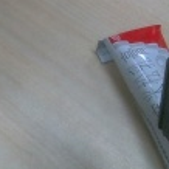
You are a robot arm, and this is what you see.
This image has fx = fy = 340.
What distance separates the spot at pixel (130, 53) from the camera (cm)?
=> 14.9 centimeters
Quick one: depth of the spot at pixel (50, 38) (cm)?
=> 16.1 centimeters
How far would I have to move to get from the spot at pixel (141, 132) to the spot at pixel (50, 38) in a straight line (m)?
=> 0.059 meters
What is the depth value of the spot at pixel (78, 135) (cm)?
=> 14.6 centimeters
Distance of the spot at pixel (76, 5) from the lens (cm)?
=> 17.1 centimeters
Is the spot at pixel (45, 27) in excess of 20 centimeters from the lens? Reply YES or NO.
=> NO
